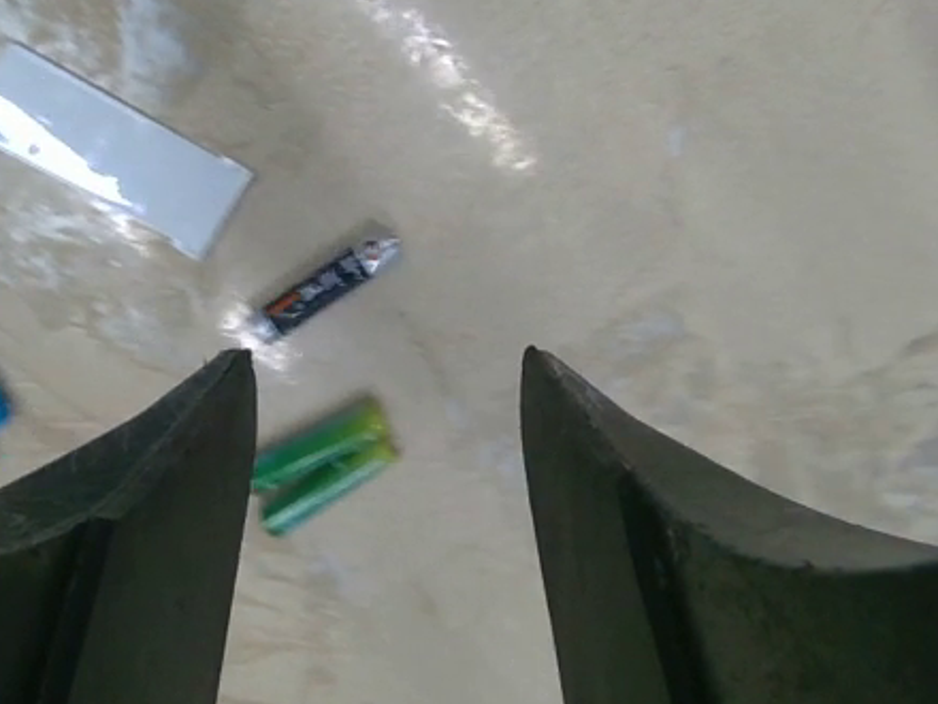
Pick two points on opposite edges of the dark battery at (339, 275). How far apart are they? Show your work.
True size ≈ 4.5 cm
Opposite edges: (259, 332), (395, 237)
Apparent size = √((395 − 259)² + (332 − 237)²) = 166 px
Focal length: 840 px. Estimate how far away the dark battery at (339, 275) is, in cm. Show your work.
Distance from the camera = focal length × true size / apparent size = 840 × 4.5 / 166 = 22.8 cm
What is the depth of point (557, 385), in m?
0.12
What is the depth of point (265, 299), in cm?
22.2
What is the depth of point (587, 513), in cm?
9.9
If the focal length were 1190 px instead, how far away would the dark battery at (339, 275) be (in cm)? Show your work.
Distance from the camera = focal length × true size / apparent size = 1190 × 4.5 / 166 = 32.3 cm
